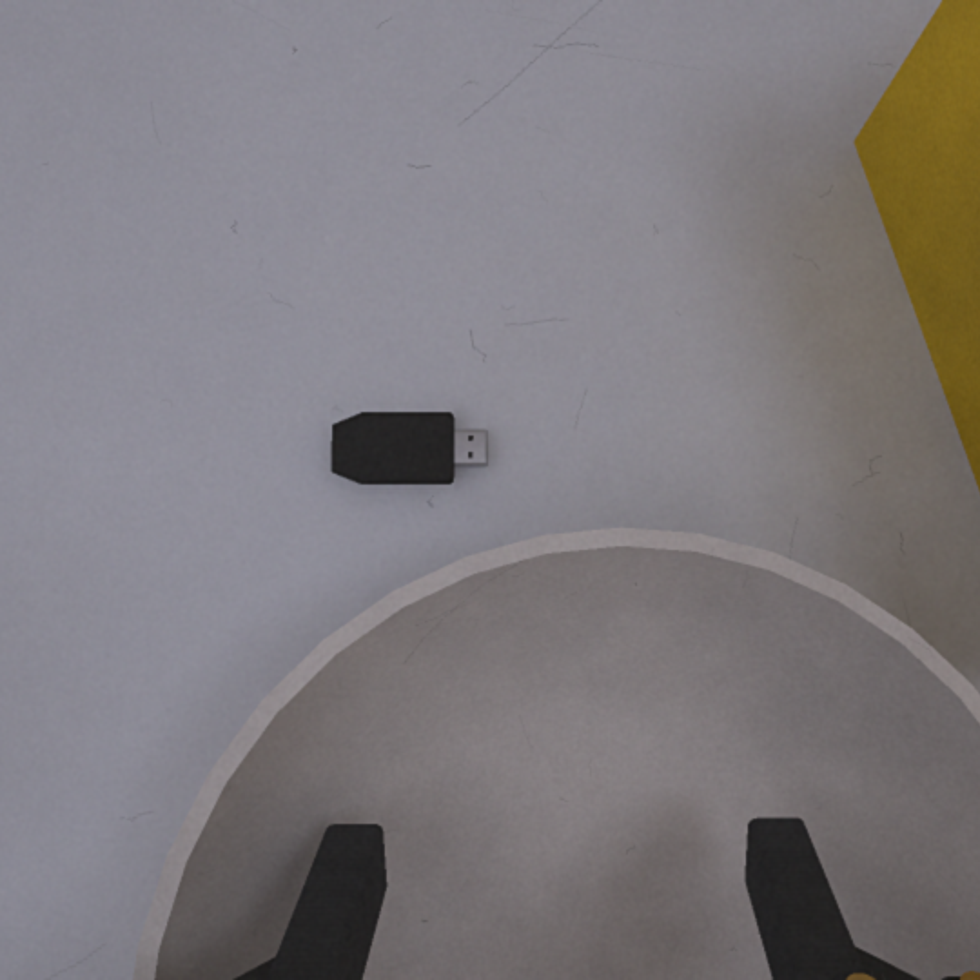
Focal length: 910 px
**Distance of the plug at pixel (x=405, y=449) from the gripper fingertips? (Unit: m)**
0.09 meters

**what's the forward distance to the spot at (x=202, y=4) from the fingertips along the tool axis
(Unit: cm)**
10 centimeters

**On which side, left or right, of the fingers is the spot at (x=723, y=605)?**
right

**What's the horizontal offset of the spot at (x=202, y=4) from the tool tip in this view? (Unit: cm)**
left: 8 centimeters

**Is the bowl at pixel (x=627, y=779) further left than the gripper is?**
no

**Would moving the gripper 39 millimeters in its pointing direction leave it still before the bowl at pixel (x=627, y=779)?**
no

